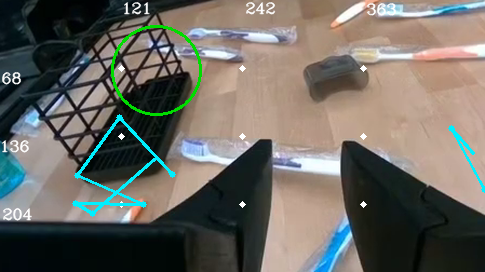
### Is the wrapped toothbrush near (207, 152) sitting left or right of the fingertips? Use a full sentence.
Relative to my fingers, the wrapped toothbrush near (207, 152) is on my left.

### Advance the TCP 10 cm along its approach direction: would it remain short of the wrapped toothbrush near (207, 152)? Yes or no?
Yes.

